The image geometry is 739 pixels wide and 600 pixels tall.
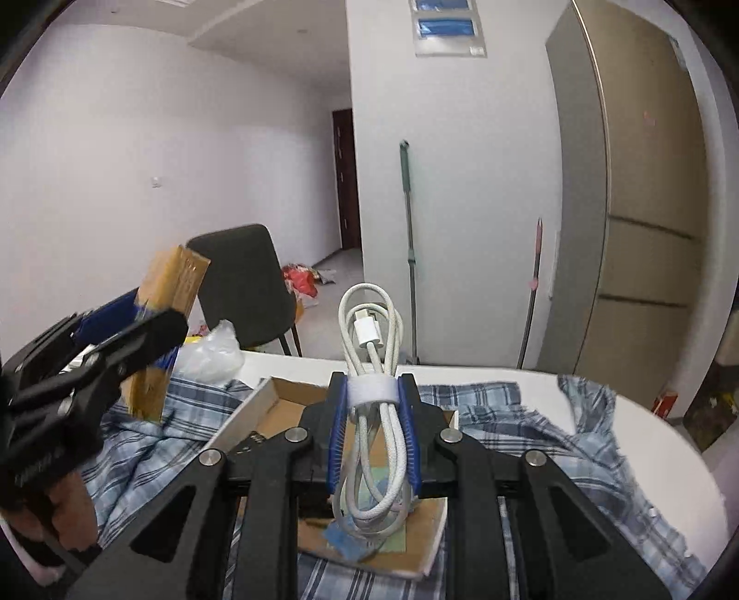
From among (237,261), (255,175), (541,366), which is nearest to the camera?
(237,261)

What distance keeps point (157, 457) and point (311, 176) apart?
136.97 inches

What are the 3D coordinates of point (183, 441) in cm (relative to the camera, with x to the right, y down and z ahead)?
(-23.6, 17.1, 27.6)

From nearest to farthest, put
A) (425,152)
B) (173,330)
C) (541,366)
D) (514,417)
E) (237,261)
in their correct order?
(173,330) < (514,417) < (237,261) < (425,152) < (541,366)

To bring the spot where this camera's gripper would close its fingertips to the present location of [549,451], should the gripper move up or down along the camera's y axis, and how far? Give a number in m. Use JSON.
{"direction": "down", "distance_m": 0.106}

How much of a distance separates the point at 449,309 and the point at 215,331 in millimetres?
1125

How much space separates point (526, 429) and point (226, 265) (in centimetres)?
104.1

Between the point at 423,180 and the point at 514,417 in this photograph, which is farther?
the point at 423,180

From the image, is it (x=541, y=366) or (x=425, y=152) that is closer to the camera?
(x=425, y=152)

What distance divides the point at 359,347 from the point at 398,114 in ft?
4.22

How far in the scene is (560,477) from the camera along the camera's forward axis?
0.174 ft

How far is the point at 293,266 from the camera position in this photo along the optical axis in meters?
2.63

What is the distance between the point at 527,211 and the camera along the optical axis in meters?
1.06

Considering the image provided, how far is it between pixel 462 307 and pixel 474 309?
62mm

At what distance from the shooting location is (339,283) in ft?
9.87

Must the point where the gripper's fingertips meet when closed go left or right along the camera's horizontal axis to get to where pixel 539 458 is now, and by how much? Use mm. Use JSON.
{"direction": "right", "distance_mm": 48}

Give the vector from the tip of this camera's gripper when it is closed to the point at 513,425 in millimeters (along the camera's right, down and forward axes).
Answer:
(165, 97, 144)

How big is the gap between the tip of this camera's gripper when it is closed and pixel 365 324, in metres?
0.03

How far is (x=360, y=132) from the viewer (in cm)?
113.6

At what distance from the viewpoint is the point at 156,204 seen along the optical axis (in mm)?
1330

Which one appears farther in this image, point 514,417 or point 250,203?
point 250,203

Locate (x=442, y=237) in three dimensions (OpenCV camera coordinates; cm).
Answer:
(33.7, -32.4, 123.1)

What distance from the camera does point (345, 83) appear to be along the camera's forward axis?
2875 millimetres

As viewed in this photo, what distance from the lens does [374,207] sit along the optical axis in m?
1.27

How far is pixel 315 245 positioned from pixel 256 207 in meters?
1.23

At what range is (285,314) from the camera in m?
1.21

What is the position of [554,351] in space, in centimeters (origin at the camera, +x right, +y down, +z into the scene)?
(84.5, 19.6, 108.0)
